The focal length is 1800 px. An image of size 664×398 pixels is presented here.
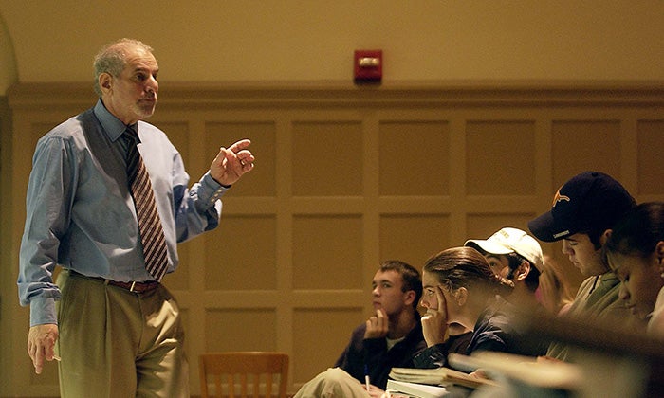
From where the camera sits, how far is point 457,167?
32.8 ft

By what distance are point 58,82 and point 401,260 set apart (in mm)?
2130

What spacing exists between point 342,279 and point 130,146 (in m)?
4.54

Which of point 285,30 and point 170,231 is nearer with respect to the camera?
point 170,231

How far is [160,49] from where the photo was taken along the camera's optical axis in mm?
9906

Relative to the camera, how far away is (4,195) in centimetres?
1002

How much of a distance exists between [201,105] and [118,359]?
4.79 metres

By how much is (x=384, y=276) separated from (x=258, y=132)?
2806 mm

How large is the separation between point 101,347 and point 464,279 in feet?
3.54

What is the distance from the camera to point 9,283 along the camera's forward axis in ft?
32.5

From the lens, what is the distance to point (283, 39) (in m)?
9.93

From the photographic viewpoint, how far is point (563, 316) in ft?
5.12

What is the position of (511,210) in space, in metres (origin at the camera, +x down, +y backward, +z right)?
(0.07, -9.97, 1.00)

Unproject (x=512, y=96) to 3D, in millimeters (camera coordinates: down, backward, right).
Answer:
(-569, -9930, 998)

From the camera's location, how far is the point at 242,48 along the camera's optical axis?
9.95 metres

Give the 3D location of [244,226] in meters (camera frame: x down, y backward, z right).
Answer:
(0.16, -9.97, -0.49)

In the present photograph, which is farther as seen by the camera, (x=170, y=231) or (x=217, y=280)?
(x=217, y=280)

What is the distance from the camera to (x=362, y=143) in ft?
32.8

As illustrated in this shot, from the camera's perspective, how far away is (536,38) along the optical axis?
32.7 ft

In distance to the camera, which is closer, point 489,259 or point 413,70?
point 489,259

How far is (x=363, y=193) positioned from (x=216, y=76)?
1044 mm
